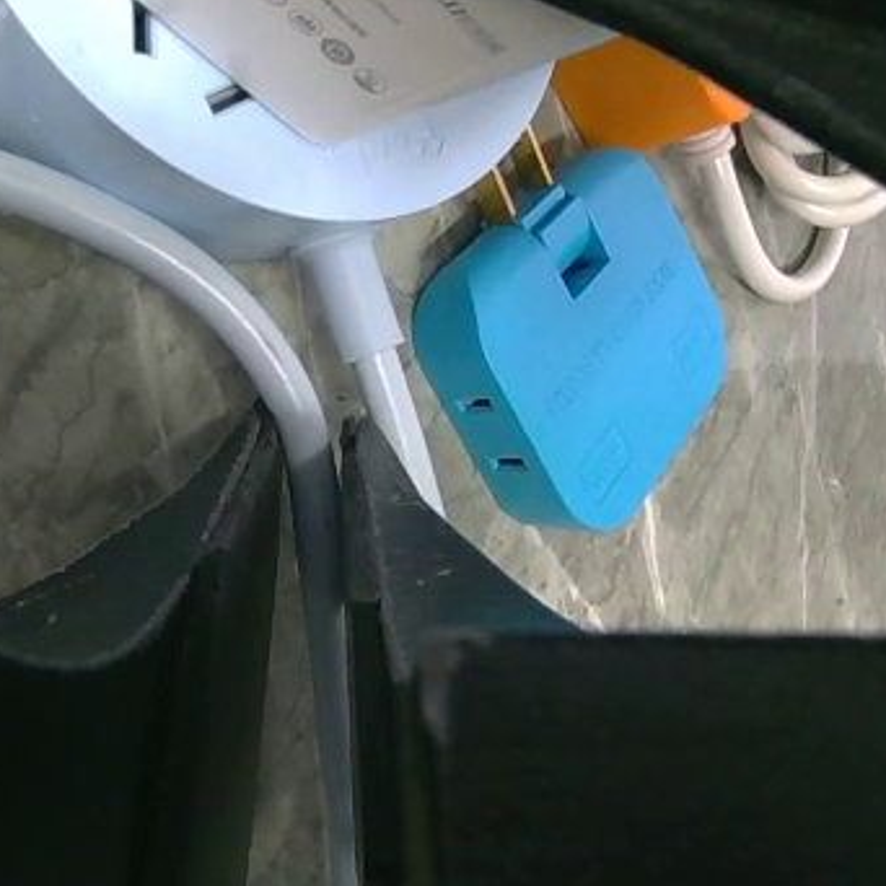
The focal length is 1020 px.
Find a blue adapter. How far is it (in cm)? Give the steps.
Location: (571, 340)
Edge pixels: (513, 224), (655, 482)
Apparent size = √((655 - 513)² + (482 - 224)²) = 294 px
Actual size ≈ 5.6 cm
Distance = focal length · actual size / apparent size = 1020 · 5.6 / 294 = 19.4 cm
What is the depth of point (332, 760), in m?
0.150
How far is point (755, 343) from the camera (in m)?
0.248
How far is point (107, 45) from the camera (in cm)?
11.7
